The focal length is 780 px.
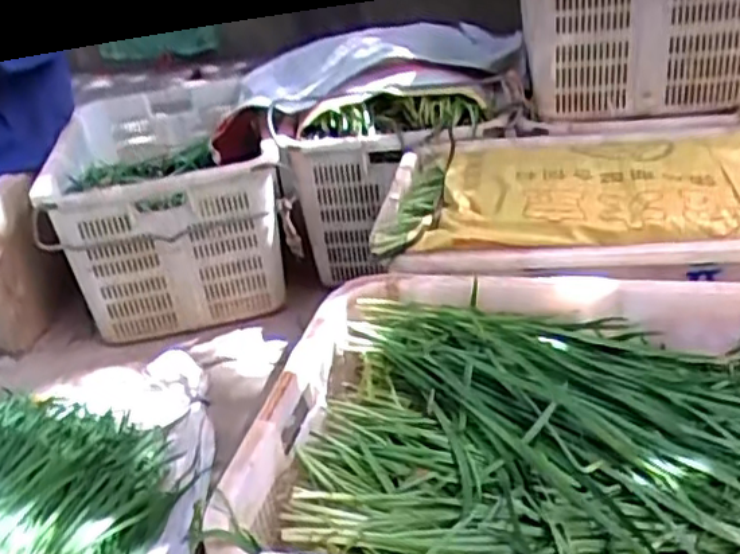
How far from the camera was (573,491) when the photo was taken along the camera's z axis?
0.73 metres

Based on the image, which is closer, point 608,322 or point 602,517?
point 602,517

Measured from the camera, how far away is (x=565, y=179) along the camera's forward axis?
1.10 metres

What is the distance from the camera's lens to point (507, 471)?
2.425 feet

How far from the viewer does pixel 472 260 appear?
1.03 m

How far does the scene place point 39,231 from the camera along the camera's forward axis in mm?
1396

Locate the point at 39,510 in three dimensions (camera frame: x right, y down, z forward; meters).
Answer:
(-0.445, 0.314, 1.050)

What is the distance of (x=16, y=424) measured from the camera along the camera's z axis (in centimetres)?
116.0

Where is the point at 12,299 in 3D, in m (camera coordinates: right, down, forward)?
(-0.696, 0.043, 1.519)

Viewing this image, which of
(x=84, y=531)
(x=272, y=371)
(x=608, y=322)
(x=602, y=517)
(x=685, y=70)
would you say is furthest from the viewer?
(x=685, y=70)

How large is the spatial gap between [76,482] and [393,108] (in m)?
0.81

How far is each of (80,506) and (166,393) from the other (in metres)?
0.34

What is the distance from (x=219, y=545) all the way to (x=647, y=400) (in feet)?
1.57

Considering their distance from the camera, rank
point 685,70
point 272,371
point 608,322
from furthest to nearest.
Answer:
point 685,70, point 272,371, point 608,322

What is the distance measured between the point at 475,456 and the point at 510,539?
9.8 centimetres

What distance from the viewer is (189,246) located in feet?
4.77

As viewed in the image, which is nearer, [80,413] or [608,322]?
[608,322]

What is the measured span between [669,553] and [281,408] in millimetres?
388

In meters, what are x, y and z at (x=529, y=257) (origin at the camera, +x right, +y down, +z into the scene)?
(0.211, -0.026, 1.033)

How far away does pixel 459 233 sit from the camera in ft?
3.40

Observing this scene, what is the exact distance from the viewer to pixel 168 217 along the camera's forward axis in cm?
140.8

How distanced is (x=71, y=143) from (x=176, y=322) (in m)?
0.46
